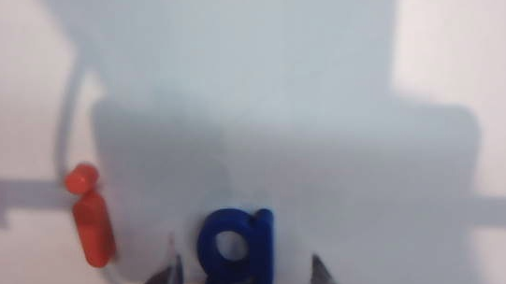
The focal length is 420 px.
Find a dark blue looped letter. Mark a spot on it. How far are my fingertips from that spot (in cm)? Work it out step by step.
Where the fingertips would meet: at (245, 264), depth ≈ 9.6 cm
Dark blue looped letter: at (238, 283), depth ≈ 13.3 cm
Forward = object depth − fingertip depth = 13.3 − 9.6 = 3.7 cm
Right of the fingertips ≈ -0.5 cm
Down from the fingertips ≈ 2.0 cm
Distance = √(forward² + right² + down²) = √(3.7² + (-0.5)² + 2.0²) = 4.2 cm
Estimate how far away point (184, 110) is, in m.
0.117
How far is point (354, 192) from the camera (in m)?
0.123
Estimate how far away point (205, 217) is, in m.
0.128
